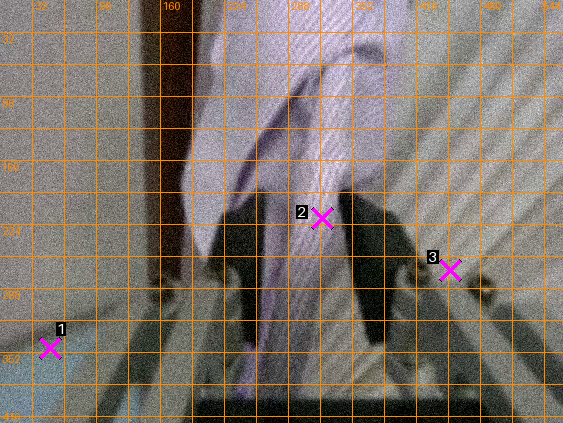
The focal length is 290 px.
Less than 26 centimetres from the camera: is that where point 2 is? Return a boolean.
True
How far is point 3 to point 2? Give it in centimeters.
42.2 centimetres.
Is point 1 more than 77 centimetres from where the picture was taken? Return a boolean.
False
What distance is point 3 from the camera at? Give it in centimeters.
44.7 centimetres.
